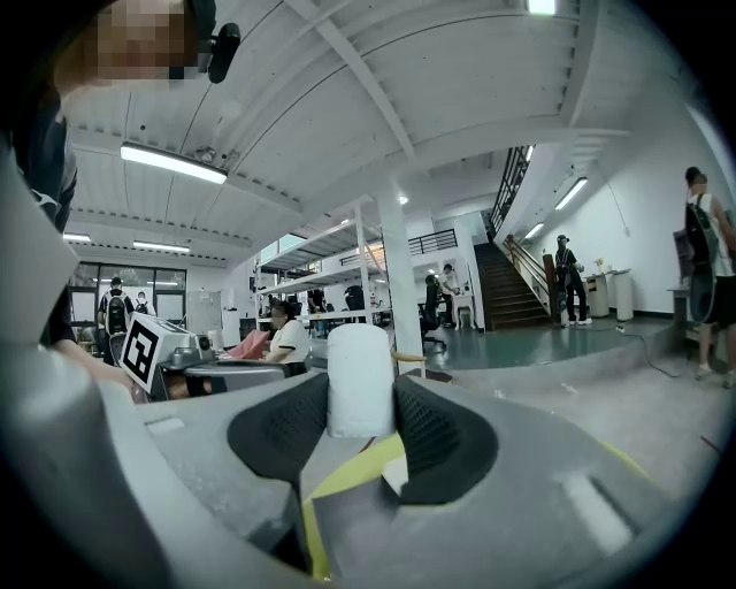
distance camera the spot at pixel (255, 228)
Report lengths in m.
3.11
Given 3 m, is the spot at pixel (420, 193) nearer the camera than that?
No.
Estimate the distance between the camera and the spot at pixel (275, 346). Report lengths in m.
1.39
